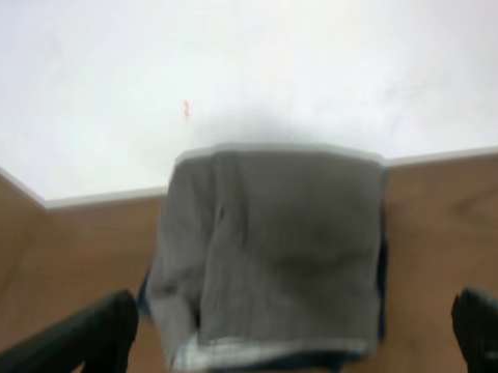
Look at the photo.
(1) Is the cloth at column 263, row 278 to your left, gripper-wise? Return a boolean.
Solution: true
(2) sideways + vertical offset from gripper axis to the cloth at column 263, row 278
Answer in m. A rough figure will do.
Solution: 0.04 left / 0.19 down
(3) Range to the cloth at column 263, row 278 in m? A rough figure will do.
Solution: 0.38
